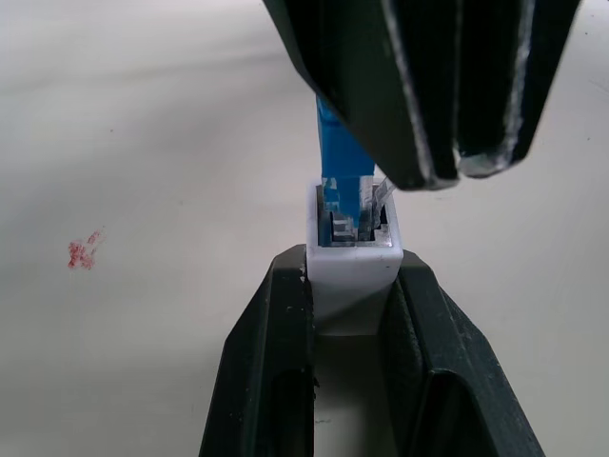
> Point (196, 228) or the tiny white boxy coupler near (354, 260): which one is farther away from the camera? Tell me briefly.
Point (196, 228) is the more distant one.
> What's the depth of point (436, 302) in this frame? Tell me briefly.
Somewhere near 68 mm.
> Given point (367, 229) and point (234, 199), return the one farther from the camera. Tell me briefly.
Point (234, 199) is the more distant one.
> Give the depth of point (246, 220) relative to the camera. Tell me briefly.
About 109 mm.
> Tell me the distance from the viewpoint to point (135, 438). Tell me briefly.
I'd say 77 mm.
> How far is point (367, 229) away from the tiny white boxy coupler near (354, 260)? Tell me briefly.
My estimate is 7 mm.
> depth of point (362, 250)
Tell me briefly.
Point (362, 250) sits about 71 mm away.
